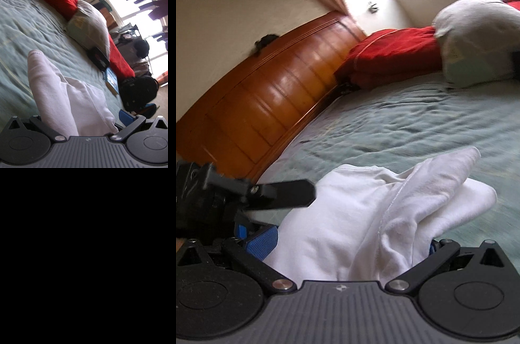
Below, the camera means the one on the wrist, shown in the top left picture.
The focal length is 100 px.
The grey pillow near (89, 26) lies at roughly 57 cm from the camera.
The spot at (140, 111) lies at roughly 141 cm from the camera.
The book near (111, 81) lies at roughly 77 cm from the camera.
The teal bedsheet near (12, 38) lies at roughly 20 cm from the camera.
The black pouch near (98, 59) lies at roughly 66 cm from the camera.
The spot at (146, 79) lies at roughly 84 cm from the camera.
